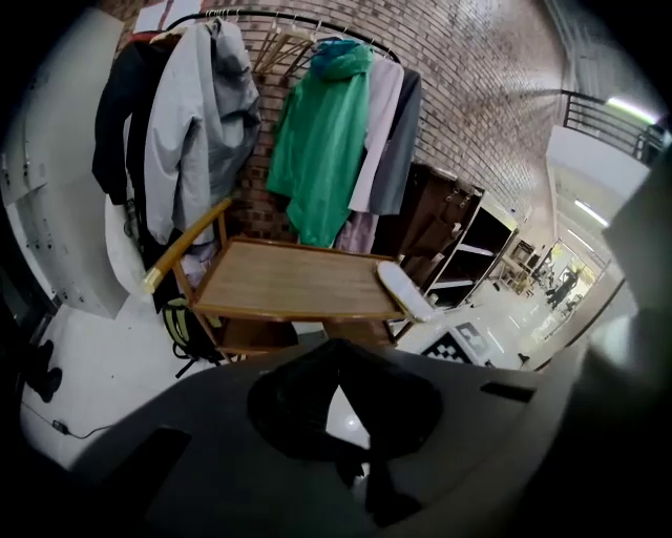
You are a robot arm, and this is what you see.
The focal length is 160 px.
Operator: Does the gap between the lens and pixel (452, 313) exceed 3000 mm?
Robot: No
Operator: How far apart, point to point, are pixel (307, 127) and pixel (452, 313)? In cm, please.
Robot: About 199.0 cm, straight-line.
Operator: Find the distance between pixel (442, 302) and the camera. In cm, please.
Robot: The camera is 127.5 cm from pixel (442, 302).
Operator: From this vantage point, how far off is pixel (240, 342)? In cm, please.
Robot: I'd say 44.1 cm.
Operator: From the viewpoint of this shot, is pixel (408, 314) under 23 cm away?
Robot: No
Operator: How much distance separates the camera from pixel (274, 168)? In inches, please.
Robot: Pixel (274, 168) sits about 25.0 in away.
